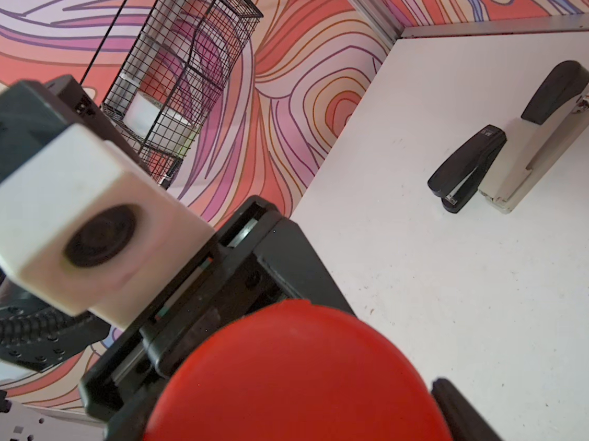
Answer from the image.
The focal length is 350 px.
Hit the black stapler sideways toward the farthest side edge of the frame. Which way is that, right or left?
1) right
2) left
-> 2)
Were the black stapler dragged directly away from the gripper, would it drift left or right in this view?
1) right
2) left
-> 1)
